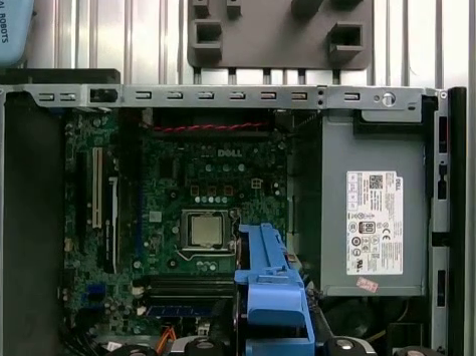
Sanity check: how long is the small white sticker seen at [374, 217] really?
a: 52 millimeters b: 78 millimeters c: 35 millimeters
Answer:
b
Estimate how far from the lens the small white sticker seen at [374, 217] is.
a: 296 millimeters b: 148 millimeters c: 209 millimeters
Answer:
a
Let me know whether the small white sticker seen at [374, 217] exceeds 30 millimeters in width.
a: No b: Yes
Answer:
b
